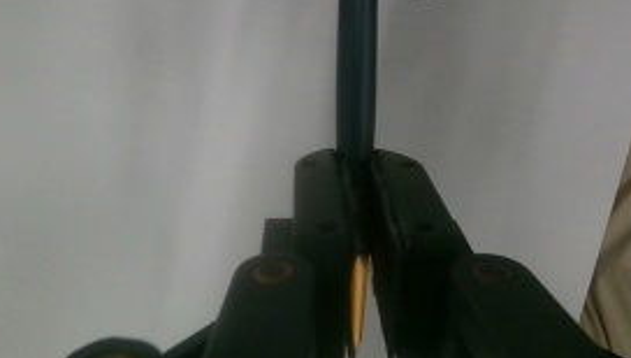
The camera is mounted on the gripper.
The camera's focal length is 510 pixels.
### distance from camera to the dark pencil seen at (356, 22)? (in m)
0.082 m

### camera to point (386, 133) distance pls
(in m)
0.180 m

### Quick one: depth of point (465, 203)? (in m)
0.188 m

### How far from the camera would you say point (497, 80) is? (in m)
0.188 m

### Find the distance between point (260, 168) and the camera. (in m)
0.172 m

### Estimate the camera's range to point (613, 142). (in m)
0.200 m

### what depth is point (193, 119) at
(in m)
0.166 m

